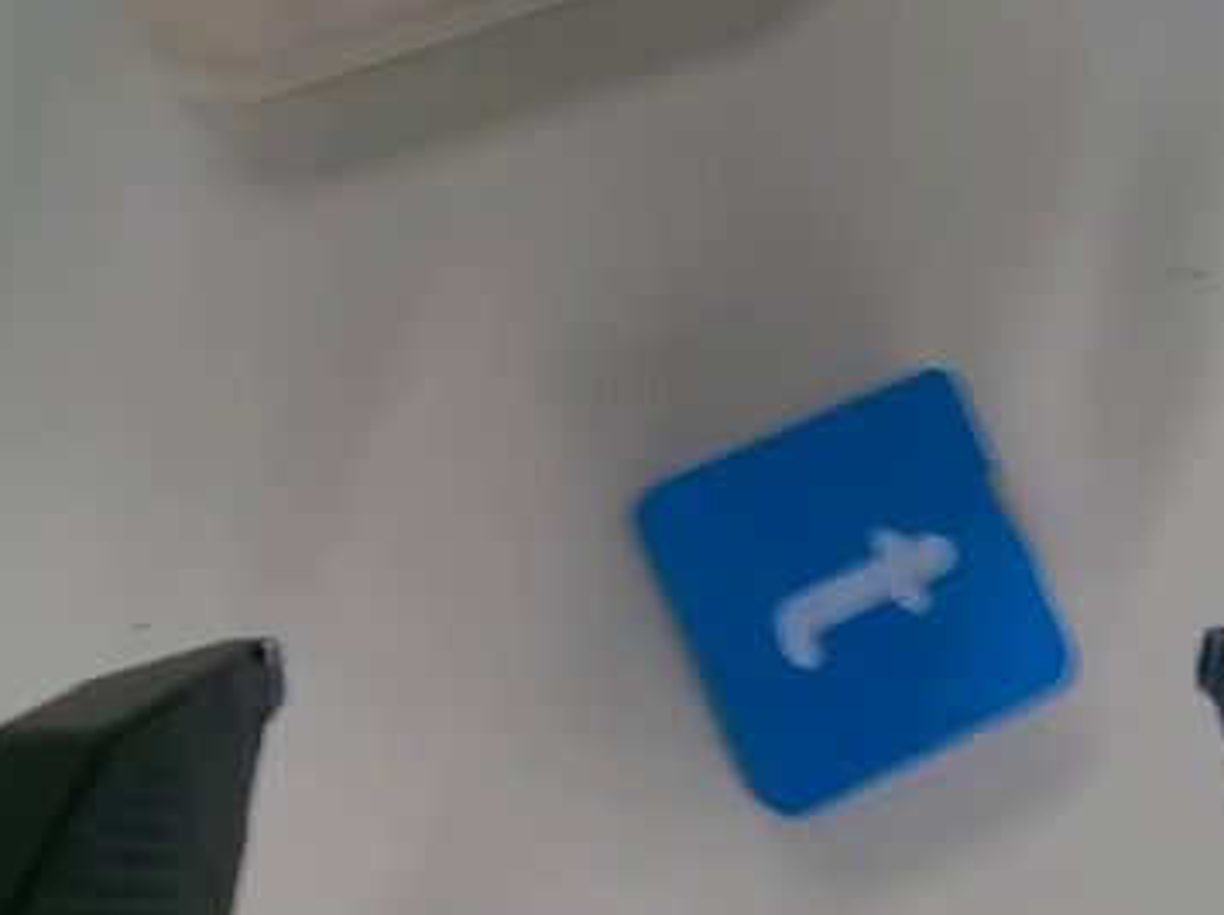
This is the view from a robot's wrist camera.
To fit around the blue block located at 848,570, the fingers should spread 3 centimeters.
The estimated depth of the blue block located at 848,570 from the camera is 13 centimeters.
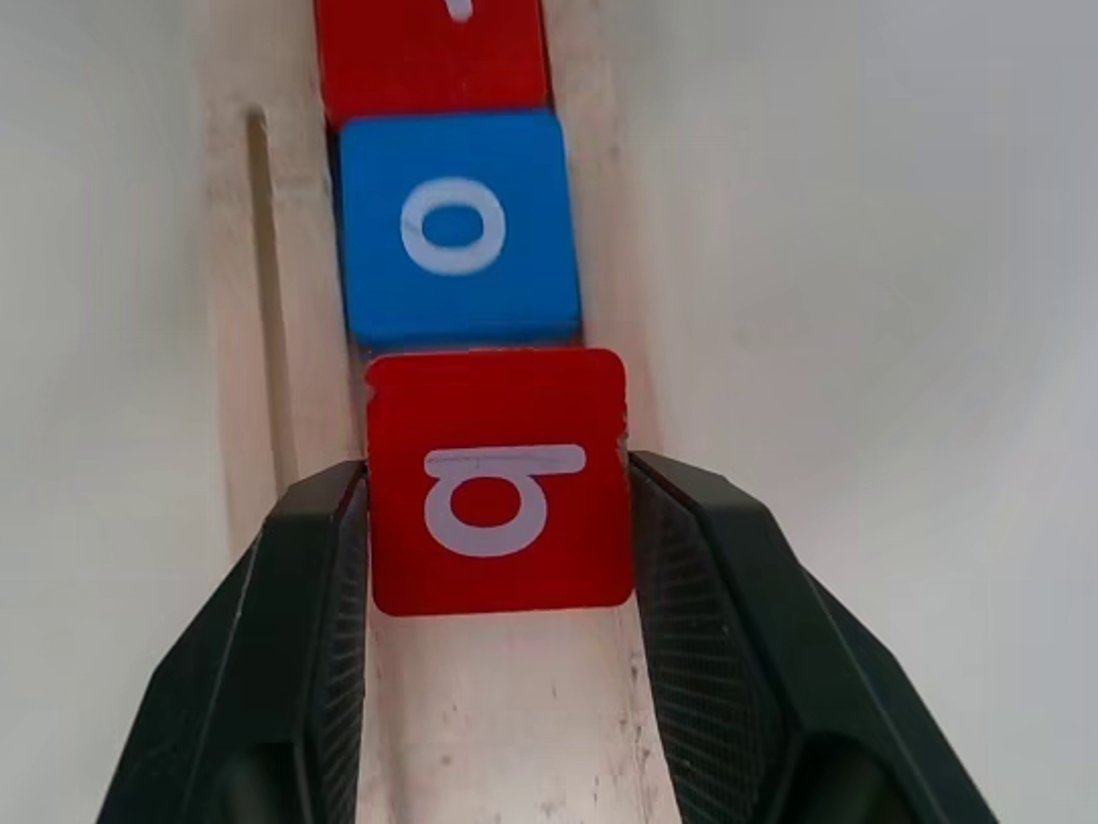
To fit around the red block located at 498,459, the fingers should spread 3 centimeters.
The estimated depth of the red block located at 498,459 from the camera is 10 centimeters.
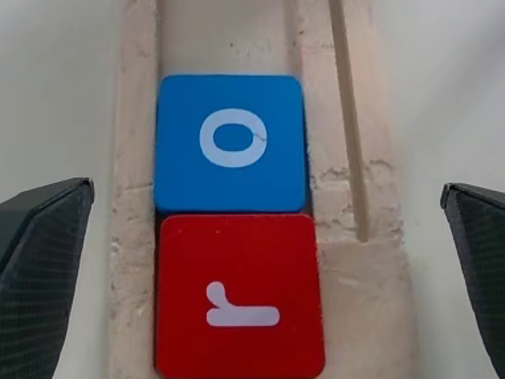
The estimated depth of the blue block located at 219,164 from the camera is 11 centimeters.
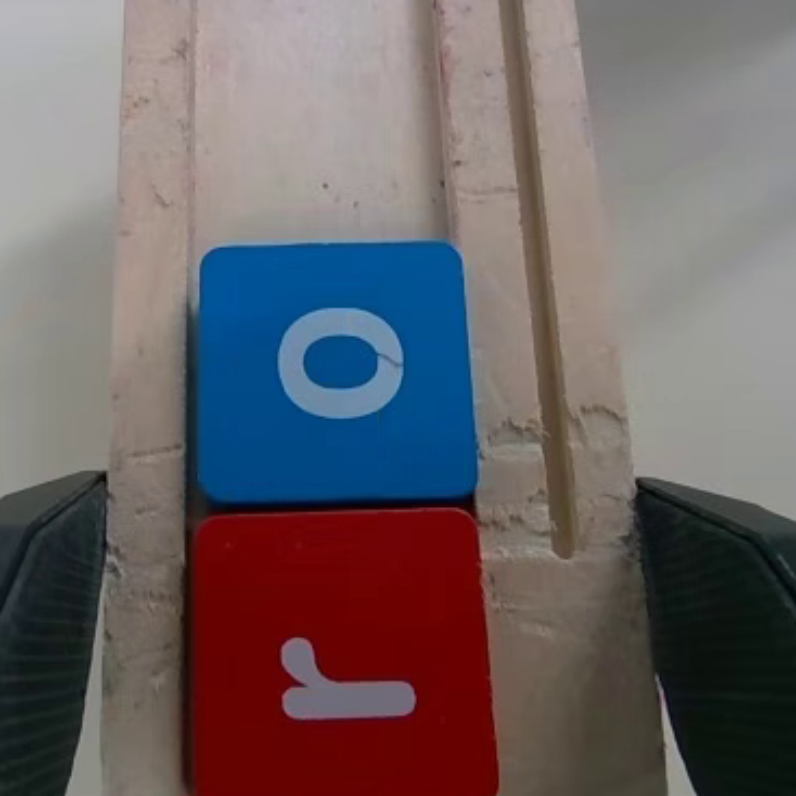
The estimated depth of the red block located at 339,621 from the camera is 9 centimeters.
